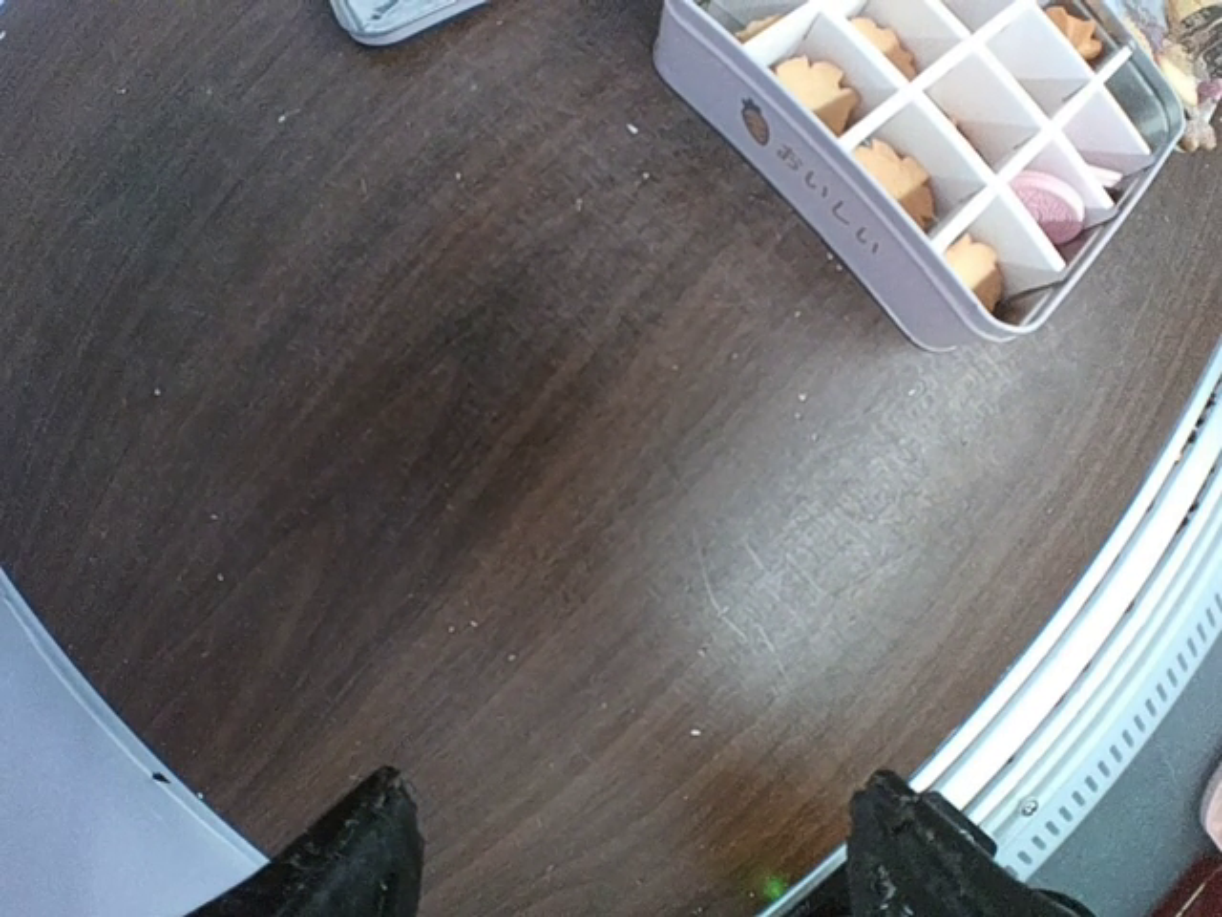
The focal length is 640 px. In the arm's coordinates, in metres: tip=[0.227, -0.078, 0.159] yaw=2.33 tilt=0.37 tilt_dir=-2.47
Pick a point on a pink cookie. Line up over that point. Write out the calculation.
Pink cookie: pixel (1058, 209)
Spot straight below the gripper: (620, 592)
Gap right in the picture ≈ 0.171 m
Gap up in the picture ≈ 0.152 m
Picture right, in the arm's axes = (cos(yaw), sin(yaw)) = (cos(2.33), sin(2.33)) = (-0.688, 0.725)
Picture up, in the arm's axes = (-sin(yaw), cos(yaw)) = (-0.725, -0.688)
Move = gap right * picture right + gap up * picture up = 0.171 * (-0.688, 0.725) + 0.152 * (-0.725, -0.688) = (-0.228, 0.019) m
Target = tip + move = (0.227, -0.078) + (-0.228, 0.019) = (-0.001, -0.059) m
Length of the move = sqrt((-0.228)^2 + 0.019^2) = 0.229 m
Already lined up (within 0.02 m)? 0.229 >= 0.02, so no
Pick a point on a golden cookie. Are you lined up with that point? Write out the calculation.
Golden cookie: pixel (812, 85)
Spot straight below the gripper: (620, 592)
Gap right in the picture ≈ 0.069 m
Gap up in the picture ≈ 0.192 m
Picture right, in the arm's axes = (cos(yaw), sin(yaw)) = (cos(2.33), sin(2.33)) = (-0.688, 0.725)
Picture up, in the arm's axes = (-sin(yaw), cos(yaw)) = (-0.725, -0.688)
Move = gap right * picture right + gap up * picture up = 0.069 * (-0.688, 0.725) + 0.192 * (-0.725, -0.688) = (-0.187, -0.082) m
Target = tip + move = (0.227, -0.078) + (-0.187, -0.082) = (0.040, -0.160) m
Length of the move = sqrt((-0.187)^2 + (-0.082)^2) = 0.204 m
Lined up (within 0.02 m)? 0.204 >= 0.02, so no
